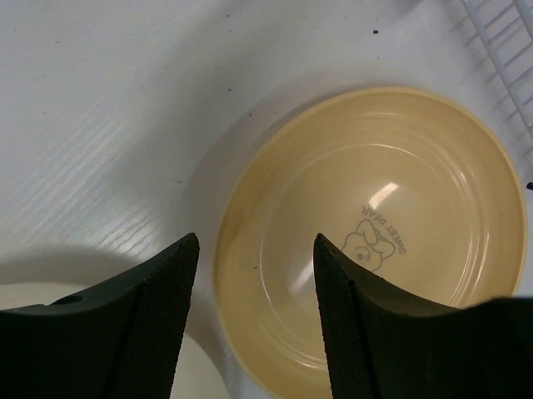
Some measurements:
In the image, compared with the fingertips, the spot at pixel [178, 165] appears higher.
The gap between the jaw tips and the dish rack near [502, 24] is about 21 cm.
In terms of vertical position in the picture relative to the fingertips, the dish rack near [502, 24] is further up.
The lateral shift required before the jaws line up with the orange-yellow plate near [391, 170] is 8 cm to the right.
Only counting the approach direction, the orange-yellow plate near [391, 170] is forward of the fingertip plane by 6 cm.
